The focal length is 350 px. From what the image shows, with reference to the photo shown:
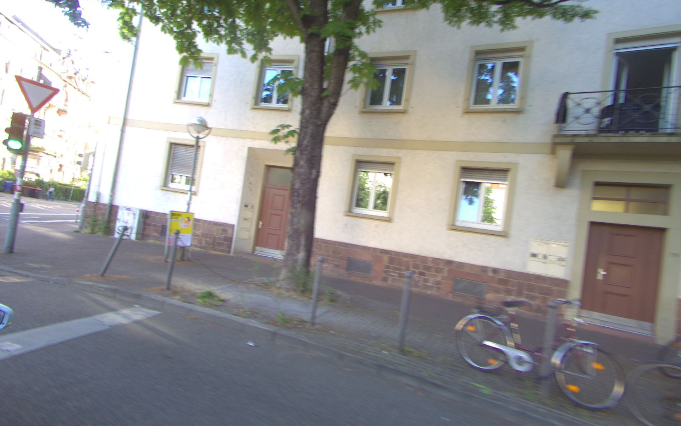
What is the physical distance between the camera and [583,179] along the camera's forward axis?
803 centimetres

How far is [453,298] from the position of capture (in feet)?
29.7

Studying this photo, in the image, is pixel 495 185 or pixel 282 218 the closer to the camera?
pixel 495 185

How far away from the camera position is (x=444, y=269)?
363 inches

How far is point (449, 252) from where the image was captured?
927 cm

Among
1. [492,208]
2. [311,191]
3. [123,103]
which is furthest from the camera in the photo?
[123,103]

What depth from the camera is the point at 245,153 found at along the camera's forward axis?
1163 centimetres

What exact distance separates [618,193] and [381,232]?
5609 mm

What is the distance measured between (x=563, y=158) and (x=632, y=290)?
3.14 metres

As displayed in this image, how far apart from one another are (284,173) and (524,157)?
8486mm

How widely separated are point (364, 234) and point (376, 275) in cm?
119

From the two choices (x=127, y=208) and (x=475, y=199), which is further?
(x=127, y=208)

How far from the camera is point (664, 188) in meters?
7.48

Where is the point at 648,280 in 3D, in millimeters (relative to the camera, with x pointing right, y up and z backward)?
(6546, -1202, -7472)

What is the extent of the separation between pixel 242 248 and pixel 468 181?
7385 mm

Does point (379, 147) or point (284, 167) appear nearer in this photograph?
point (379, 147)

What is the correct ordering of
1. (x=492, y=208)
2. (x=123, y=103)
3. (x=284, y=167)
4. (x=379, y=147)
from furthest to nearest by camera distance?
(x=123, y=103), (x=284, y=167), (x=379, y=147), (x=492, y=208)

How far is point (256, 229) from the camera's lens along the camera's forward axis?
12.1 meters

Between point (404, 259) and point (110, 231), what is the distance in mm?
10287

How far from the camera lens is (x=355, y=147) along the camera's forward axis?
34.5 feet

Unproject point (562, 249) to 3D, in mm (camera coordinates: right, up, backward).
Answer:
(5094, -597, -8102)

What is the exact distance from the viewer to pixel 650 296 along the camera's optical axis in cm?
745

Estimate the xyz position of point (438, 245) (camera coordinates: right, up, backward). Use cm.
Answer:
(259, -60, -940)
